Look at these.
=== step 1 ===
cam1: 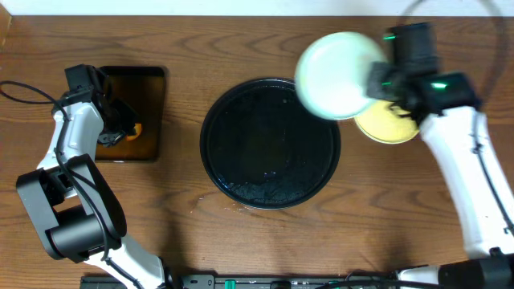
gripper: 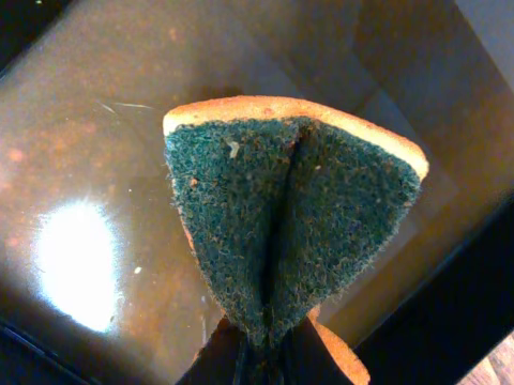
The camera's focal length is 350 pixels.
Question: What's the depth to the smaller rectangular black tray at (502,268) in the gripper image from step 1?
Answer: The smaller rectangular black tray at (502,268) in the gripper image from step 1 has a depth from the camera of 5.3in.

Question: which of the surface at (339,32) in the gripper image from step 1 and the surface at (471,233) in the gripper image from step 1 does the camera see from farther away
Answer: In terms of distance to the camera, between the surface at (339,32) in the gripper image from step 1 and the surface at (471,233) in the gripper image from step 1 the larger belongs to the surface at (471,233) in the gripper image from step 1.

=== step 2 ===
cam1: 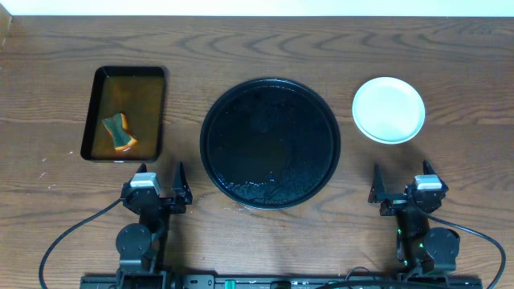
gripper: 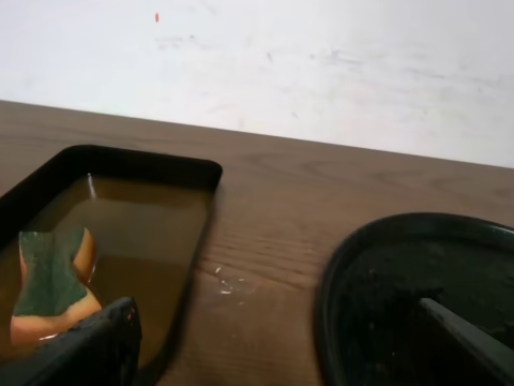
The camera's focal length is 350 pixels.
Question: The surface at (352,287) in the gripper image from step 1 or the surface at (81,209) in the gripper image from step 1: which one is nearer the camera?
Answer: For the surface at (352,287) in the gripper image from step 1 versus the surface at (81,209) in the gripper image from step 1, closer to the camera is the surface at (81,209) in the gripper image from step 1.

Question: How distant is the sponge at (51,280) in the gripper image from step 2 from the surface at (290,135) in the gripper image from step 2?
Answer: The Euclidean distance from the surface at (290,135) in the gripper image from step 2 to the sponge at (51,280) in the gripper image from step 2 measures 17.2in.

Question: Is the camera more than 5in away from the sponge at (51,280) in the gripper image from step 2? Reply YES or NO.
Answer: YES

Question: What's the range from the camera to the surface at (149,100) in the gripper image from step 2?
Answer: The surface at (149,100) in the gripper image from step 2 has a depth from the camera of 23.8in.

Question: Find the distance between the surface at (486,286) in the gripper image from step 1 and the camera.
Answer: The estimated depth of the surface at (486,286) in the gripper image from step 1 from the camera is 5.3in.

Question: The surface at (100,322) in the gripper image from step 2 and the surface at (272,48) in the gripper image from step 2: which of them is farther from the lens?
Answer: Out of the surface at (100,322) in the gripper image from step 2 and the surface at (272,48) in the gripper image from step 2, the one further from the camera is the surface at (272,48) in the gripper image from step 2.

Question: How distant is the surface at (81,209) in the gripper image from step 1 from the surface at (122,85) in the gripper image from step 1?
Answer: The vector from the surface at (122,85) in the gripper image from step 1 to the surface at (81,209) in the gripper image from step 1 has a length of 1.8in.

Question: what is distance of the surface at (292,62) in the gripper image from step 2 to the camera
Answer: The distance from the camera to the surface at (292,62) in the gripper image from step 2 is 21.3in.

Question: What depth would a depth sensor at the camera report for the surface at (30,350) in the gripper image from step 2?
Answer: The surface at (30,350) in the gripper image from step 2 appears at a camera distance of 9.7in.

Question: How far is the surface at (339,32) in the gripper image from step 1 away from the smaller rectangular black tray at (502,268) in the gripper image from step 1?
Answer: The straight-line distance between the surface at (339,32) in the gripper image from step 1 and the smaller rectangular black tray at (502,268) in the gripper image from step 1 is 4.4in.

